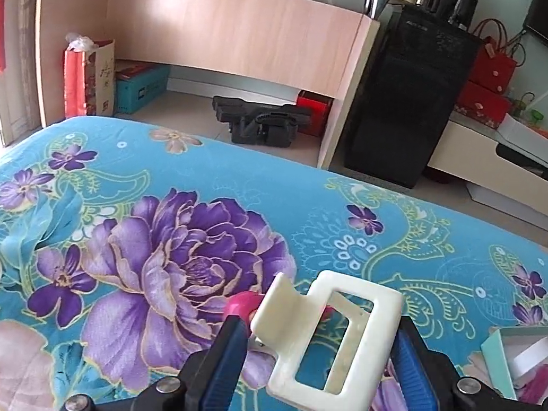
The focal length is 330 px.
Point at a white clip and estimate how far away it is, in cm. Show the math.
Position in the image: (286, 318)
Edges: (253, 318), (386, 363)
Apparent span = sqrt((386 - 253)^2 + (363 - 318)^2) = 140 px
Physical span: about 4.5 cm
Distance from the camera = focal length * physical span / apparent span = 330 * 4.5 / 140 = 10.6 cm
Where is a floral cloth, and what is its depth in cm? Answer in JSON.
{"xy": [95, 263], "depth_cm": 22.9}
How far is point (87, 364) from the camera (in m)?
0.17
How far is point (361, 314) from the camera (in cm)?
12.5
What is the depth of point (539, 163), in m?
1.25
